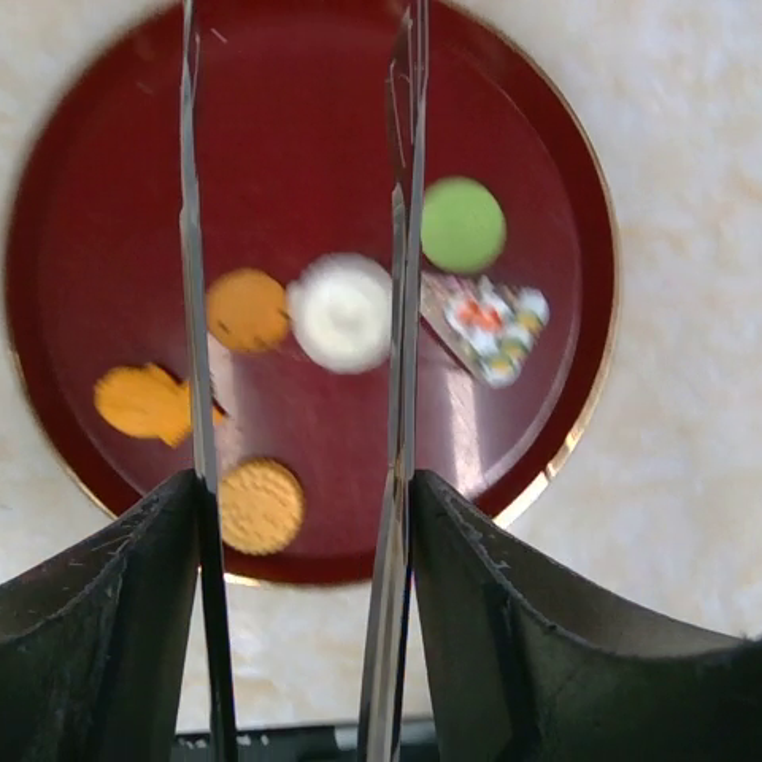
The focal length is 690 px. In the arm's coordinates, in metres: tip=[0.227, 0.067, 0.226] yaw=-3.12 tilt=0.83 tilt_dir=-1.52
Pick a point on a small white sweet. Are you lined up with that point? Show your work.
Small white sweet: pixel (340, 292)
Spot straight below the gripper: (325, 409)
Offset right in the image: about 0.008 m
Offset up in the image: about 0.058 m
Image right, in the arm's axes = (cos(yaw), sin(yaw)) = (cos(-3.12), sin(-3.12)) = (-1.000, -0.022)
Image up, in the arm's axes = (-sin(yaw), cos(yaw)) = (0.022, -1.000)
Move = offset right * image right + offset up * image up = 0.008 * (-1.000, -0.022) + 0.058 * (0.022, -1.000) = (-0.007, -0.058) m
Goal = tip + move = (0.227, 0.067) + (-0.007, -0.058) = (0.220, 0.009) m
Distance to move = sqrt((-0.007)^2 + (-0.058)^2) = 0.058 m
Lined up (within 0.02 m)? 0.058 >= 0.02, so no
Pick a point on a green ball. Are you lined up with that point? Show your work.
Green ball: pixel (461, 210)
Spot straight below the gripper: (325, 409)
Offset right in the image: about 0.068 m
Offset up in the image: about 0.101 m
Image right, in the arm's axes = (cos(yaw), sin(yaw)) = (cos(-3.12), sin(-3.12)) = (-1.000, -0.022)
Image up, in the arm's axes = (-sin(yaw), cos(yaw)) = (0.022, -1.000)
Move = offset right * image right + offset up * image up = 0.068 * (-1.000, -0.022) + 0.101 * (0.022, -1.000) = (-0.066, -0.102) m
Goal = tip + move = (0.227, 0.067) + (-0.066, -0.102) = (0.161, -0.035) m
Distance to move = sqrt((-0.066)^2 + (-0.102)^2) = 0.121 m
Lined up (within 0.02 m)? 0.121 >= 0.02, so no
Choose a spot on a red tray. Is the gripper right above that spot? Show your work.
Red tray: pixel (292, 150)
Spot straight below the gripper: (325, 409)
Offset right in the image: about -0.016 m
Offset up in the image: about 0.132 m
Image right, in the arm's axes = (cos(yaw), sin(yaw)) = (cos(-3.12), sin(-3.12)) = (-1.000, -0.022)
Image up, in the arm's axes = (-sin(yaw), cos(yaw)) = (0.022, -1.000)
Move = offset right * image right + offset up * image up = -0.016 * (-1.000, -0.022) + 0.132 * (0.022, -1.000) = (0.019, -0.132) m
Goal = tip + move = (0.227, 0.067) + (0.019, -0.132) = (0.246, -0.065) m
Distance to move = sqrt(0.019^2 + (-0.132)^2) = 0.133 m
Lined up (within 0.02 m)? 0.133 >= 0.02, so no
